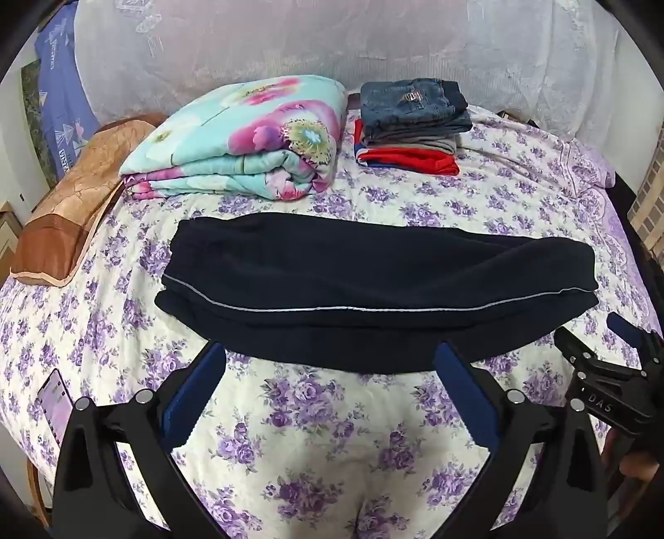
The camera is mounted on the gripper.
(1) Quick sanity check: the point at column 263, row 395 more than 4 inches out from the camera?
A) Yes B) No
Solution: A)
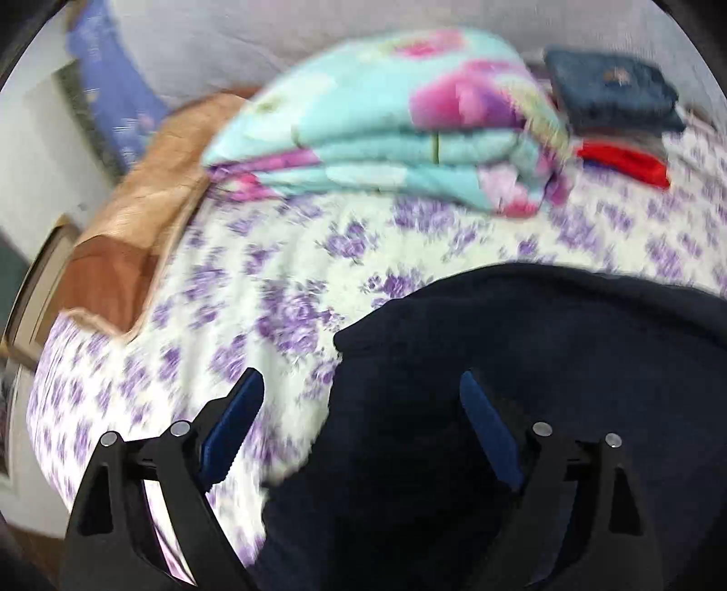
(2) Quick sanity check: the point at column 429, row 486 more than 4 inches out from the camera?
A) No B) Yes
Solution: B)
